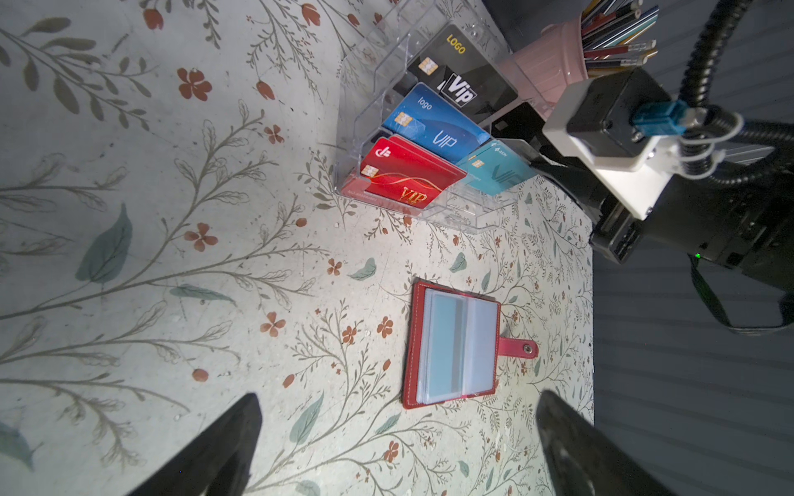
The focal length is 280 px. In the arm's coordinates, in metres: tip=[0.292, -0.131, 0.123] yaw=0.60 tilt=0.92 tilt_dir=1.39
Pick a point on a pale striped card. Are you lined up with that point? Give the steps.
Pale striped card: at (444, 343)
Spot straight below the gripper: (273, 355)
Gap right in the picture ~ 0.160 m
Gap up in the picture ~ -0.010 m, after correcting for the viewing angle (in raw pixels, the point is above the landing spot)
Picture right, in the arm's axes = (cos(yaw), sin(yaw)) = (cos(0.60), sin(0.60)) = (0.825, 0.565)
Picture up, in the arm's axes = (-sin(yaw), cos(yaw)) = (-0.565, 0.825)
Move = gap right * picture right + gap up * picture up = 0.160 * (0.825, 0.565) + (-0.010) * (-0.565, 0.825) = (0.138, 0.082) m
Target = tip + move = (0.292, -0.131) + (0.138, 0.082) = (0.430, -0.049) m
Distance to move = sqrt(0.138**2 + 0.082**2) = 0.161 m
Lined up (within 0.02 m)? 0.161 >= 0.02, so no
